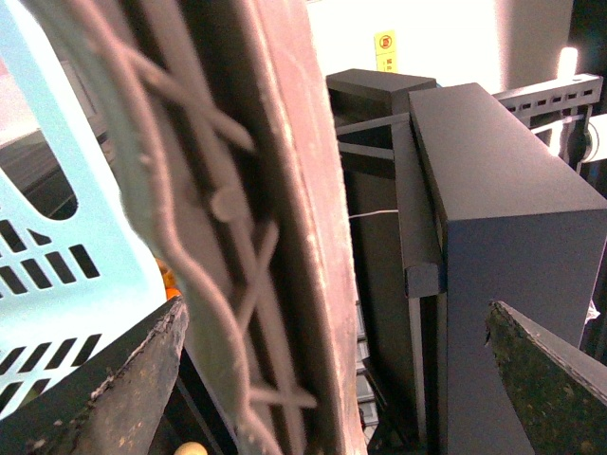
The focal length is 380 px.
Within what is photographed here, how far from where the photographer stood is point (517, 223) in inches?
10.14

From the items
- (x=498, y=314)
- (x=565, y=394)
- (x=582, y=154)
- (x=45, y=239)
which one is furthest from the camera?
(x=582, y=154)

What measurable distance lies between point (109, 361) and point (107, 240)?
7.31 inches

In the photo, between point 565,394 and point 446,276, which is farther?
point 446,276

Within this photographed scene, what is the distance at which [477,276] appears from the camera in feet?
0.928

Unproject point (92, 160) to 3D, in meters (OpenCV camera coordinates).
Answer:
(-0.122, -0.041, 0.217)

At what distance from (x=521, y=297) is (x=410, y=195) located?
0.492 ft

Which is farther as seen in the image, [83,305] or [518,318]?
[83,305]

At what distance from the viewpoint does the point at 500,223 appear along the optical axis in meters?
0.260

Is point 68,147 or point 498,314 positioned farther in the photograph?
point 68,147

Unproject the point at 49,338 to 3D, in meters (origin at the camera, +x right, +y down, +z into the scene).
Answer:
(-0.155, 0.066, 0.230)

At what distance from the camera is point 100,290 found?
0.248 metres

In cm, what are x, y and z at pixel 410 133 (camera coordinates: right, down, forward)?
(16.3, -14.9, 57.2)

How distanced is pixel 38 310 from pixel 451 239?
0.284 meters

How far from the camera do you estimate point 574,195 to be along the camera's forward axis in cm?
26.1

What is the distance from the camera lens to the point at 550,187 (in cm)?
27.7

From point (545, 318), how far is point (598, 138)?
611 millimetres

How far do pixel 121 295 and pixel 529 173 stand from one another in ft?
1.050

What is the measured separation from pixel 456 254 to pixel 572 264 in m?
0.079

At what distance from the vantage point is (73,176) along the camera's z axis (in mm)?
219

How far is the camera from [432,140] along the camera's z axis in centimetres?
40.9

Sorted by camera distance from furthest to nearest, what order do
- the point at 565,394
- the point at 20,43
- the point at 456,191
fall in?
the point at 456,191 > the point at 20,43 > the point at 565,394

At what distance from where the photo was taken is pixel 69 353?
22.0cm
